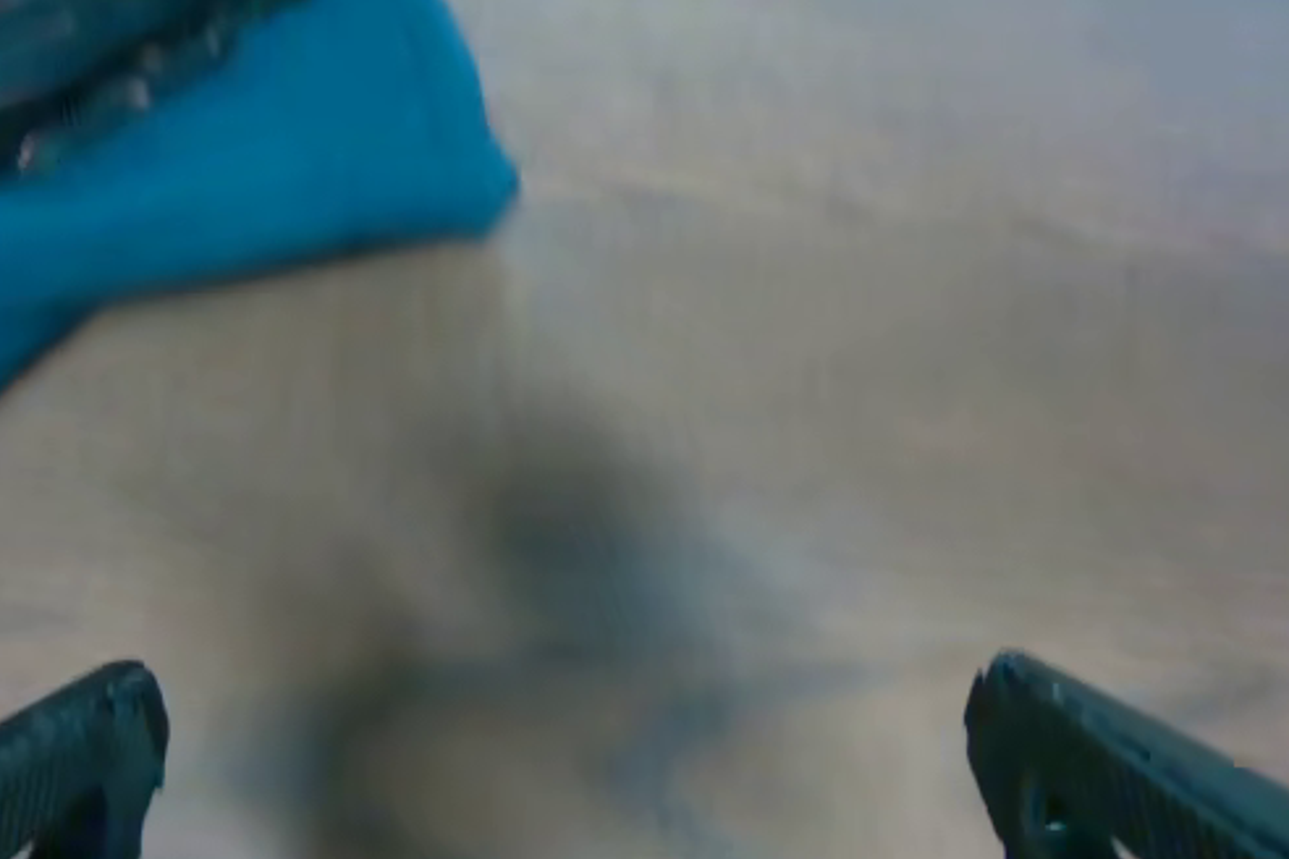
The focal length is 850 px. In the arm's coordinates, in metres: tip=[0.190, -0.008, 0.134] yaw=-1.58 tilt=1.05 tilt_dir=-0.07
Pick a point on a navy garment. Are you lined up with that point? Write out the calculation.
Navy garment: pixel (320, 155)
Going straight down, the gripper lands at: (497, 852)
Gap right in the picture ≈ -0.069 m
Gap up in the picture ≈ 0.188 m
Picture right, in the arm's axes = (cos(yaw), sin(yaw)) = (cos(-1.58), sin(-1.58)) = (-0.009, -1.000)
Picture up, in the arm's axes = (-sin(yaw), cos(yaw)) = (1.000, -0.009)
Move = gap right × picture right + gap up × picture up = -0.069 × (-0.009, -1.000) + 0.188 × (1.000, -0.009) = (0.189, 0.067) m
Target = tip + move = (0.190, -0.008) + (0.189, 0.067) = (0.379, 0.059) m
Length of the move = √(0.189² + 0.067²) = 0.201 m
Lined up (within 0.02 m)? 0.201 ≥ 0.02, so no
